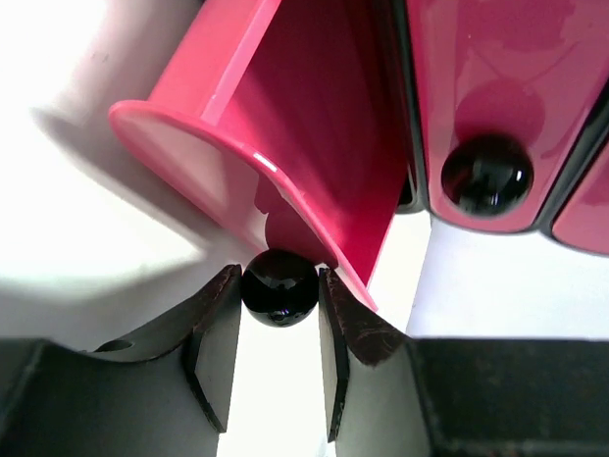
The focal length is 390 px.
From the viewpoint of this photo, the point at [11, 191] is 87 mm away.
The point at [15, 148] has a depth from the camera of 86 mm.
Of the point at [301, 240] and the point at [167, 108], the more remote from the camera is the point at [301, 240].
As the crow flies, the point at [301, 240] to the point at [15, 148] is 85 mm.
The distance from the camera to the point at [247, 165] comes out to 92 mm.
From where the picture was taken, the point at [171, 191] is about 133 mm away.
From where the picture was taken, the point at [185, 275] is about 147 mm away.
